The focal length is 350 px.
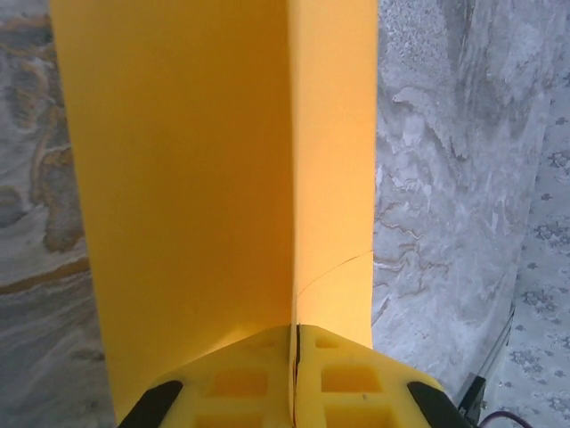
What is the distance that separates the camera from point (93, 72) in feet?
0.204

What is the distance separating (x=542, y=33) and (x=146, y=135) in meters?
0.445

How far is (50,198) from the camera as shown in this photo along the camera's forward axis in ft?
0.201

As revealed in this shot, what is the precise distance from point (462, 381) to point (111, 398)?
15.55 inches

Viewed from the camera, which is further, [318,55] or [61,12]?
[318,55]

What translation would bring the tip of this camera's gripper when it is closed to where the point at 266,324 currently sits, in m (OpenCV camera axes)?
(-0.008, -0.002, 0.012)

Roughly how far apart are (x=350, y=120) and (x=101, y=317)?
9.8 centimetres

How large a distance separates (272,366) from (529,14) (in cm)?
37.5

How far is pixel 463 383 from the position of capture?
375mm

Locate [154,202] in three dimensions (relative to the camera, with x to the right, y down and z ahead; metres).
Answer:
(-0.029, -0.003, 0.075)

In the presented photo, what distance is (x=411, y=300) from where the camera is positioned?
208 millimetres

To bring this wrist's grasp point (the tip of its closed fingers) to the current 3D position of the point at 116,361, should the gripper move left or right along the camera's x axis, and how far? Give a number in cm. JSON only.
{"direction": "left", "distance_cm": 3.9}

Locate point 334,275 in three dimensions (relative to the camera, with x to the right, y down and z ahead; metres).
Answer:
(0.017, 0.023, 0.135)

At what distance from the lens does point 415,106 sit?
0.541 feet

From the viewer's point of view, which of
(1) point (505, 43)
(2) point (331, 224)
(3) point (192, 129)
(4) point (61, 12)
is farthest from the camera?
(1) point (505, 43)

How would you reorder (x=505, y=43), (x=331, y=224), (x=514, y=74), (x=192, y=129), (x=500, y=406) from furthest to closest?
(x=500, y=406), (x=514, y=74), (x=505, y=43), (x=331, y=224), (x=192, y=129)

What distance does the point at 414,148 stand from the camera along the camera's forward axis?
17.3 cm

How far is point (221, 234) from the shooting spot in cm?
8.8

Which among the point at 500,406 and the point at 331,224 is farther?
the point at 500,406

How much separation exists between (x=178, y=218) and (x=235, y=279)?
0.081 ft

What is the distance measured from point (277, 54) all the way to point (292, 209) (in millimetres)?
43

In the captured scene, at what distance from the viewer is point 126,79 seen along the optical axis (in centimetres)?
6.6

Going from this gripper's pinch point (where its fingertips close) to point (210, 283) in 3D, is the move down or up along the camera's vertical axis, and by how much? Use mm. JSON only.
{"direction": "up", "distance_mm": 17}

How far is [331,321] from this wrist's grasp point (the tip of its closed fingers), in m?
0.050

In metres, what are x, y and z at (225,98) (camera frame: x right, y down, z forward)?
(-0.015, -0.028, 0.083)

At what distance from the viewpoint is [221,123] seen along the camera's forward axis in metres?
0.083
